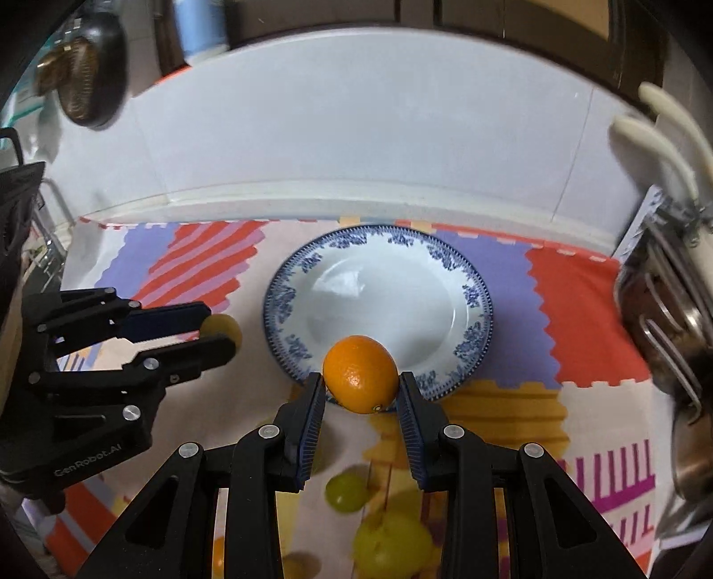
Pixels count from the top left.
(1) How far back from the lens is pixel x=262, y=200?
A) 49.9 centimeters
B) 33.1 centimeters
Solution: B) 33.1 centimeters
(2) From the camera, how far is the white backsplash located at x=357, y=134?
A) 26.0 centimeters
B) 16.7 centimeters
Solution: A) 26.0 centimeters
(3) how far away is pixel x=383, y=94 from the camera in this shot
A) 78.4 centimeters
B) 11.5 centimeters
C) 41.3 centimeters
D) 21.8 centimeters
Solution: D) 21.8 centimeters
